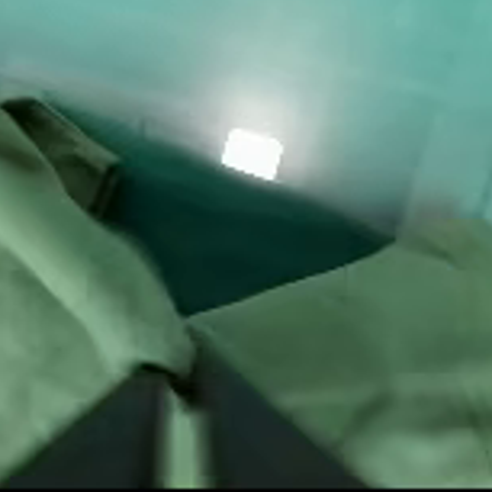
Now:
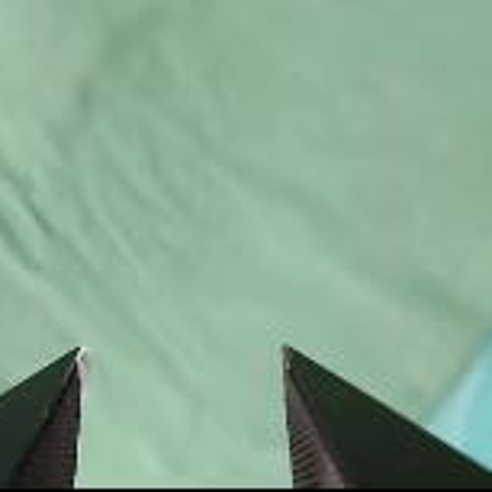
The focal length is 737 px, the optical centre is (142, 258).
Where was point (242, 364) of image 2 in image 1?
out of view
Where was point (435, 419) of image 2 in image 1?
out of view
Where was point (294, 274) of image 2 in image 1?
out of view
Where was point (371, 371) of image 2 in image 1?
out of view
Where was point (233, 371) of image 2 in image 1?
out of view
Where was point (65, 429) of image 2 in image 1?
on the gripper
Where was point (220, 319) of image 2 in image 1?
out of view
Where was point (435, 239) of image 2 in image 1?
out of view
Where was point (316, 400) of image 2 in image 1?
on the gripper
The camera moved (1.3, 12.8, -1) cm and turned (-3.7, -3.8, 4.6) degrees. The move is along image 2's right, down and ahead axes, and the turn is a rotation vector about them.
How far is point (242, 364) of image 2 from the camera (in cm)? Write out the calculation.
In image 1: out of view, so can't triangulate
Depth by eye ≈ 38.8 cm
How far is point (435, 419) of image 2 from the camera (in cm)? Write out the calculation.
In image 1: out of view, so can't triangulate
Depth by eye ≈ 34.7 cm
